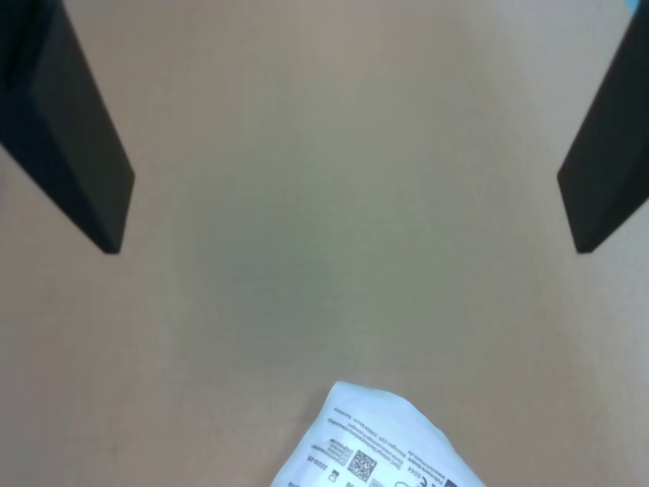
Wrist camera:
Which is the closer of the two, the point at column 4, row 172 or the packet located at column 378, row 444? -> It looks like the packet located at column 378, row 444 is nearer.
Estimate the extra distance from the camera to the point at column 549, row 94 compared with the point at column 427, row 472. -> 16.6 cm more distance.
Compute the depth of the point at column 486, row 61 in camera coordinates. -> 41.0 cm or so.
